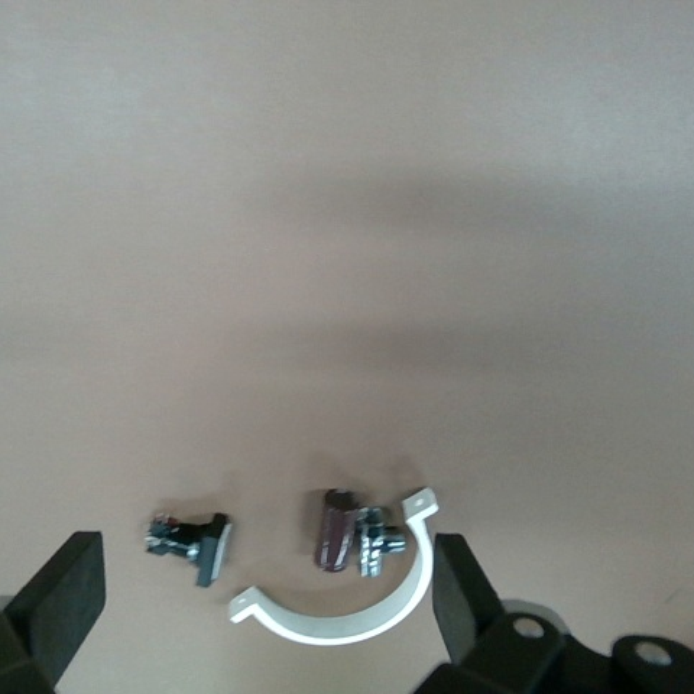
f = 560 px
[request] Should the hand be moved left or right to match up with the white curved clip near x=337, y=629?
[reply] The answer is right.
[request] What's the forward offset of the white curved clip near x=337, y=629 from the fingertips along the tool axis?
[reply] Approx. 30.8 centimetres.
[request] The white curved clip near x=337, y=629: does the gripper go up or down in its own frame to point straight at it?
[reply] You'd move down.
